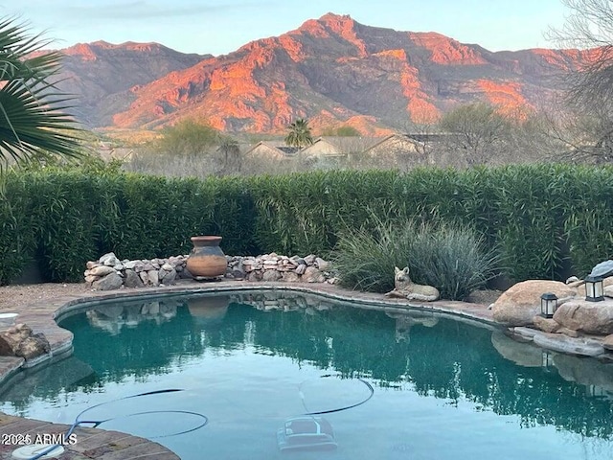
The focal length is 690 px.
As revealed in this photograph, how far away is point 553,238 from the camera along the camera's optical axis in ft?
31.0

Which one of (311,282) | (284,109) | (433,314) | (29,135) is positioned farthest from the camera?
(284,109)

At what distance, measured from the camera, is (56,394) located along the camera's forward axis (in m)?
5.52

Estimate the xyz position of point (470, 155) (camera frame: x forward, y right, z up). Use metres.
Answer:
(33.88, 8.03, 3.63)

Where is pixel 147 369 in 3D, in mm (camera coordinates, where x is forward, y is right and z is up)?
(6449, -1476, -1298)

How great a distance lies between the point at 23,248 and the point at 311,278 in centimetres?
468

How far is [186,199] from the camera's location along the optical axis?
13.0 metres

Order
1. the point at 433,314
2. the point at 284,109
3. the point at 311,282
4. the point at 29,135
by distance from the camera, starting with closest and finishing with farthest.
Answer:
the point at 29,135 < the point at 433,314 < the point at 311,282 < the point at 284,109

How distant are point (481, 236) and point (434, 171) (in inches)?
54.9

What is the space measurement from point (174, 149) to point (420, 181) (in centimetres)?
3997

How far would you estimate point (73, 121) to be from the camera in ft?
18.1

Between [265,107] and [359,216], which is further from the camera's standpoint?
[265,107]

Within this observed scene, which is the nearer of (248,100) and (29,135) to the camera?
(29,135)

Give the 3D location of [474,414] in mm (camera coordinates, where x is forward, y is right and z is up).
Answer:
(4988, 1211, -1328)

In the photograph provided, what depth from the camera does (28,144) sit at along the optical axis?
5.54m

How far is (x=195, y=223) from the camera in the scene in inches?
511

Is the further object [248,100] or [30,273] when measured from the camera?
[248,100]

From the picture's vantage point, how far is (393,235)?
9992 millimetres

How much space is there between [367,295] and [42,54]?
18.2 feet

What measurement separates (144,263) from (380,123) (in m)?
59.1

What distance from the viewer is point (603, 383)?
5.70 meters

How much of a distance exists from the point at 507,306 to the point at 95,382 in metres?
4.48

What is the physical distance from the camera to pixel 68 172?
12.0 m
